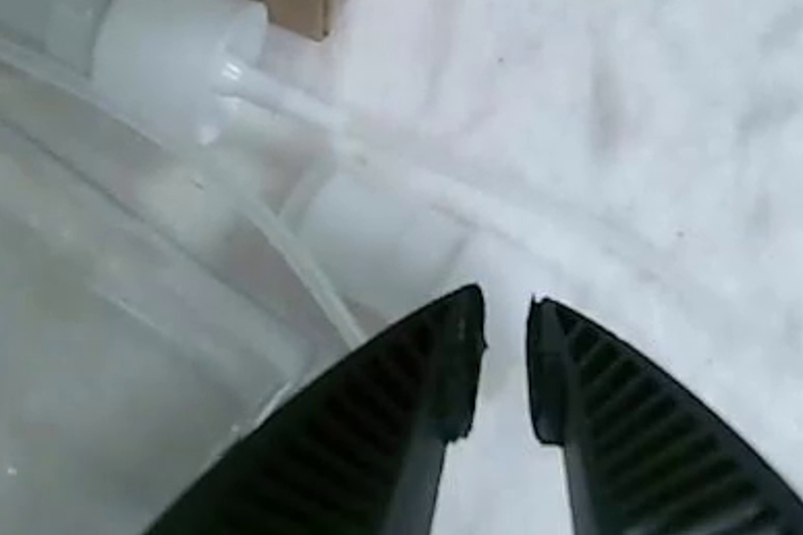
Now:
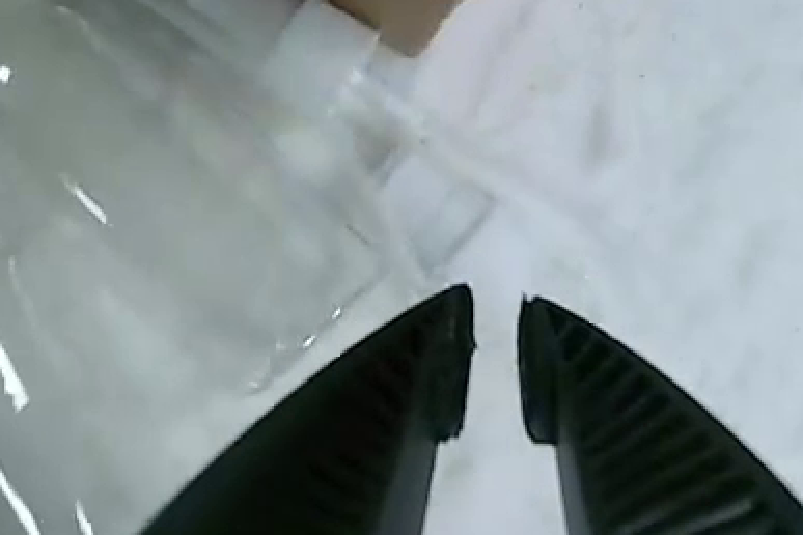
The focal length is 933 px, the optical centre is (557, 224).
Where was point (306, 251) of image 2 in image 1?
[203, 346]
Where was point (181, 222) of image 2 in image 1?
[6, 333]
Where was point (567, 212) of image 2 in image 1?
[579, 226]
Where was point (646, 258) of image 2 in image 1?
[702, 272]
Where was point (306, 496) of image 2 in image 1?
on the gripper
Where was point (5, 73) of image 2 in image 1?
out of view
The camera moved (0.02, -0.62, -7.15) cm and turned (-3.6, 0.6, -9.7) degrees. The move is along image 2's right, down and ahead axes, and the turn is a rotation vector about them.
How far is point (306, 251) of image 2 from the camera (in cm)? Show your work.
In image 1: (203, 346)
Lens distortion: small
Corrected for the turn = (203, 346) rotated by (3.6, -0.6, 9.7) degrees = (183, 225)
Parallax in x = 183 - 306 = -123 px
Pixels from centre = 183 - 557 = -374 px
Depth = (focal length * move right - pixels from centre * move ahead) / parallax = (933 * 0.02 - (-374) * (-7.15)) / (-123) = (18.66 - 2674.1) / (-123) = -2655.44 / (-123) = 21.6 cm
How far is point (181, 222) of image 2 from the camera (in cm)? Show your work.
In image 1: (6, 333)
Lens distortion: small
Corrected for the turn = (6, 333) rotated by (3.6, -0.6, 9.7) degrees = (-12, 179)
Parallax in x = -12 - 181 = -193 px
Pixels from centre = -12 - 557 = -569 px
Depth = (focal length * move right - pixels from centre * move ahead) / parallax = (933 * 0.02 - (-569) * (-7.15)) / (-193) = (18.66 - 4068.35) / (-193) = -4049.69 / (-193) = 21.0 cm
